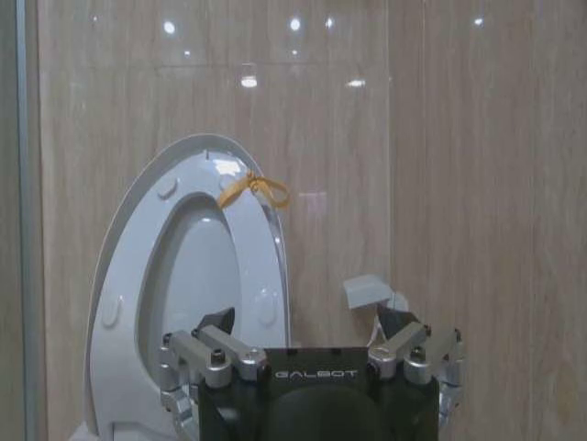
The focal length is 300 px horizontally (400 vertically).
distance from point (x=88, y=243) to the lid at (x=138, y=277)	451 mm.
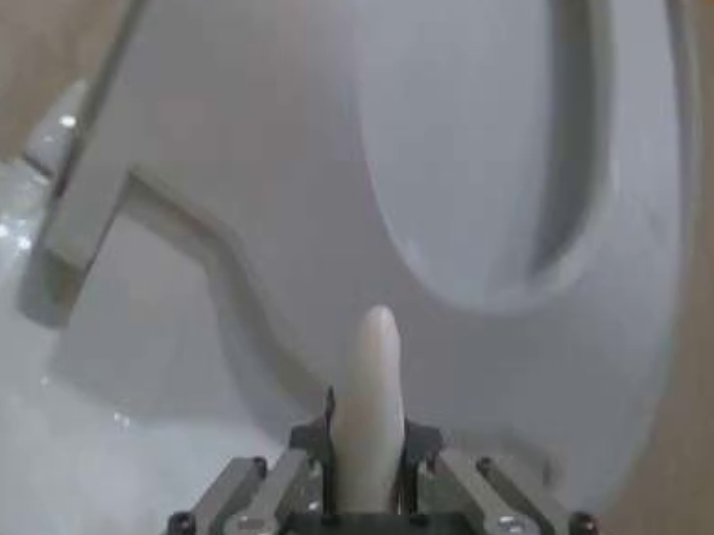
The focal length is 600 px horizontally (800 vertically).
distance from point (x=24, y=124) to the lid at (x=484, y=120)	409 mm.
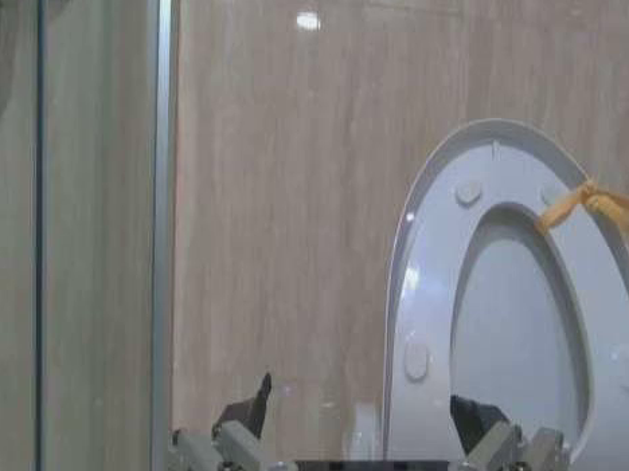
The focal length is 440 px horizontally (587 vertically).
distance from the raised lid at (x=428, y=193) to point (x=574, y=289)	239 mm.
